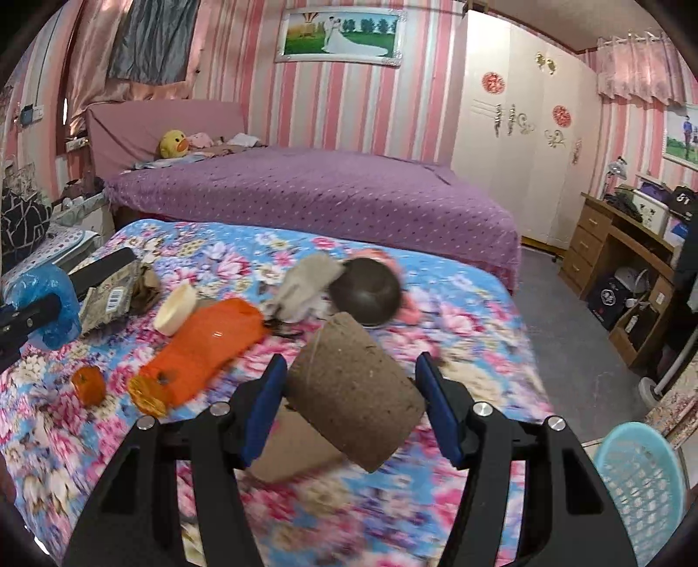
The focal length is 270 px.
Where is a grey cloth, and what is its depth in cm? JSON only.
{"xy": [306, 284], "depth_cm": 26.7}
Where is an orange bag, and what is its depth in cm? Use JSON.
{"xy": [210, 345], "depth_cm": 21.0}
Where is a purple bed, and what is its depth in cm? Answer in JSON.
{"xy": [306, 192], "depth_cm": 91.9}
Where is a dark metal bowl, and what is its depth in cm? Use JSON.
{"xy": [367, 292], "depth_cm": 30.3}
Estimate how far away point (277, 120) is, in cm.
246.9
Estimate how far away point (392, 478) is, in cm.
14.8
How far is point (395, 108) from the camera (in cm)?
228.4
